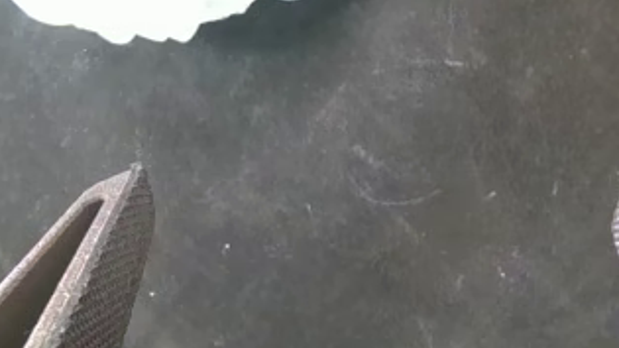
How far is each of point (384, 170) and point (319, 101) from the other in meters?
0.041

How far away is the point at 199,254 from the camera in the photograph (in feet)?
0.938

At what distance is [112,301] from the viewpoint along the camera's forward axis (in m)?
0.113

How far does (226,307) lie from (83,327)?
18.2 centimetres

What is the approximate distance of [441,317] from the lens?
0.241 meters

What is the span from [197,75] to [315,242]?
0.094m

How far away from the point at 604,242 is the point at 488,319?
5.0cm

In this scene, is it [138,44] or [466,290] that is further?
[138,44]

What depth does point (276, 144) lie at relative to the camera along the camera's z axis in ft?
0.905

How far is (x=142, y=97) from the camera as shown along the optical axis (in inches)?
12.00

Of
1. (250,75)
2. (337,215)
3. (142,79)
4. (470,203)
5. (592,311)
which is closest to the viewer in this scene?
(592,311)

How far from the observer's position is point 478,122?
9.60 inches

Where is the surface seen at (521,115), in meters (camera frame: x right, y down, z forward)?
(0.080, -0.022, 0.238)

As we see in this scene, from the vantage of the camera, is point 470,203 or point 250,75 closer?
point 470,203

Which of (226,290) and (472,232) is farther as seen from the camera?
(226,290)

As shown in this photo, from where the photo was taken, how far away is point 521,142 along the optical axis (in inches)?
9.32

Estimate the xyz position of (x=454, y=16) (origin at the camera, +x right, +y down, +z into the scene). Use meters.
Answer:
(0.057, -0.061, 0.251)

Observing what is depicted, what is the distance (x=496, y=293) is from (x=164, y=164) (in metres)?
0.158

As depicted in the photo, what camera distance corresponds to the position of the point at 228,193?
28.3 centimetres

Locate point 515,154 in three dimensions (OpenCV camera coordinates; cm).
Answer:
(7.7, -0.7, 23.7)

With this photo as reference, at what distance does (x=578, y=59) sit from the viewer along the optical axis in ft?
0.761

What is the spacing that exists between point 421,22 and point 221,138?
0.325 ft

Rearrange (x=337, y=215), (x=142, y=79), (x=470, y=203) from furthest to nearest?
1. (x=142, y=79)
2. (x=337, y=215)
3. (x=470, y=203)
